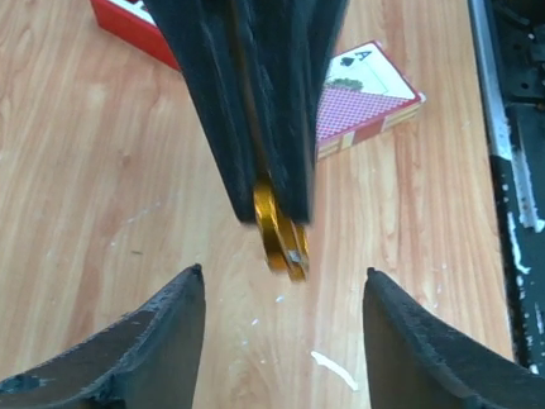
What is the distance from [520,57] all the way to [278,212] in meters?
0.395

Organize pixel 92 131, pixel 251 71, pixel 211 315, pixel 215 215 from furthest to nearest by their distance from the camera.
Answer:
pixel 92 131 → pixel 215 215 → pixel 211 315 → pixel 251 71

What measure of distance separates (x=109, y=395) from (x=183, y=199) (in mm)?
310

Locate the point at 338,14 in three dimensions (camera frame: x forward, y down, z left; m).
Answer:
(0.135, -0.047, -0.016)

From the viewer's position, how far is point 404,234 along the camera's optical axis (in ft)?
1.203

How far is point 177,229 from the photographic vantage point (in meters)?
0.366

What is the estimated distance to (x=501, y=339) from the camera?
1.096 ft

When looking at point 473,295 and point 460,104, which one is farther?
point 460,104

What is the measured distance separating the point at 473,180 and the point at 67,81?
0.312 m

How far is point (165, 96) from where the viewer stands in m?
0.417

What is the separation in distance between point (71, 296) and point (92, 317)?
0.020 m

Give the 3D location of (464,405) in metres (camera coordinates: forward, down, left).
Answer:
(0.064, 0.024, -0.023)

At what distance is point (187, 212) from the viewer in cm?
37.2

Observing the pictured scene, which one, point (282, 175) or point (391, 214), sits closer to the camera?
point (282, 175)

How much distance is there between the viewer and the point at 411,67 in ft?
1.430

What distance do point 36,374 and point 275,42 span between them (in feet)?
0.219

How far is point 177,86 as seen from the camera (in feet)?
1.383

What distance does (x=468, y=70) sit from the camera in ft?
1.432

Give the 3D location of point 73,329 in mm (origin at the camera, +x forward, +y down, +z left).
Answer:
(333, 76, 120)

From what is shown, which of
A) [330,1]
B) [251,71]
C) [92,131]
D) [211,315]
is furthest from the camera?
[92,131]

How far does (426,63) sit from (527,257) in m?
0.174

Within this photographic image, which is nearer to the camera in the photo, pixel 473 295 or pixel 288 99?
pixel 288 99

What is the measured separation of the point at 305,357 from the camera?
327 millimetres
